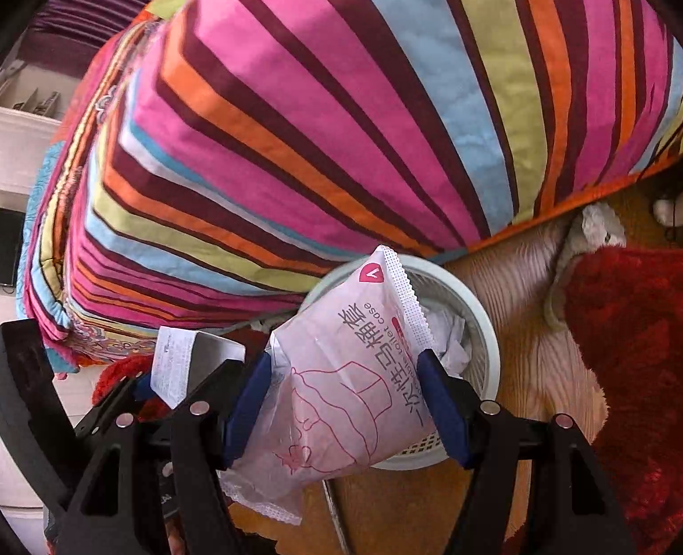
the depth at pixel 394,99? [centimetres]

It's about 11.6 cm away.

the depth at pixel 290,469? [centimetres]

It's about 9.1 cm away.

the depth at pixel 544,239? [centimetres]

It's about 37.8 cm away.

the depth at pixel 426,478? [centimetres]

It's about 43.3 cm away.

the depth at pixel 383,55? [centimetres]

It's about 9.2 cm away.

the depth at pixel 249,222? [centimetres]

It's about 19.5 cm away.

